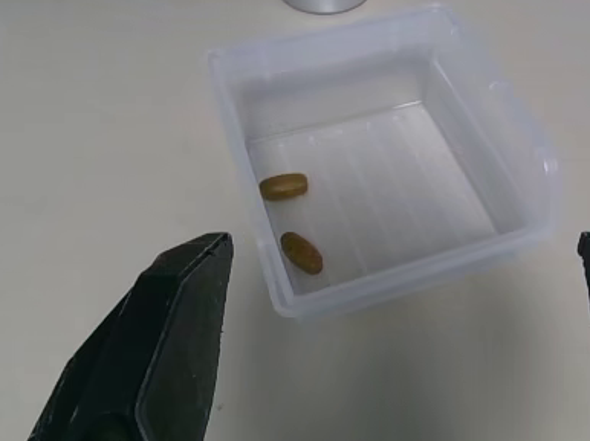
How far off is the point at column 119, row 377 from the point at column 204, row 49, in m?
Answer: That's roughly 0.258m.
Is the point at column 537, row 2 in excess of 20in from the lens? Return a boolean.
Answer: false
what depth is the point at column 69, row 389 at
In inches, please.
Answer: The point at column 69, row 389 sits about 3.3in away.
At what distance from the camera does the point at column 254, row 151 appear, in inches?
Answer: Somewhere near 10.6in.
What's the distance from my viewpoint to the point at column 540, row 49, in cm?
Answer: The depth is 30.1cm.
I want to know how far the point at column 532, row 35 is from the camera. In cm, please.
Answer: Approximately 30.8cm.
